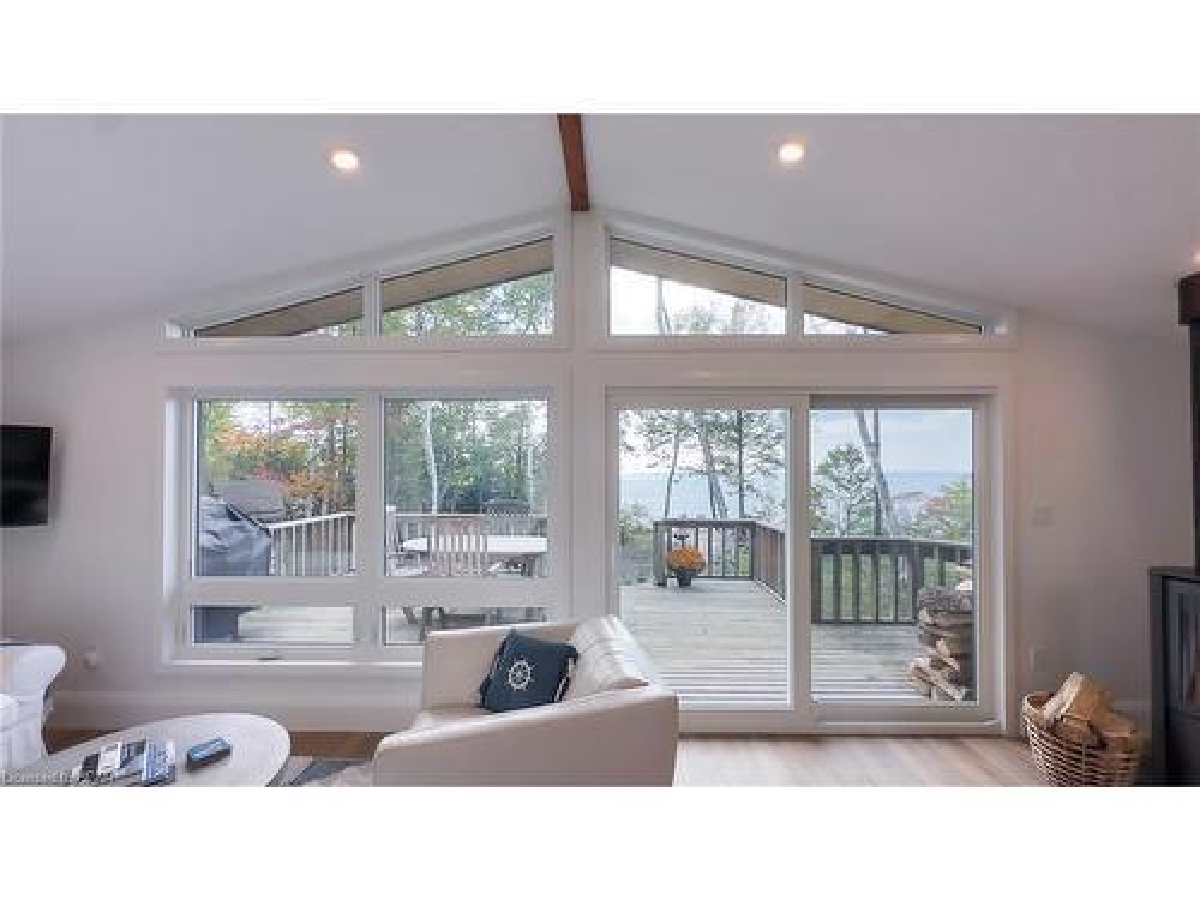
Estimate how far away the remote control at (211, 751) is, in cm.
206.2
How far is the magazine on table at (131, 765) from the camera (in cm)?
198.8
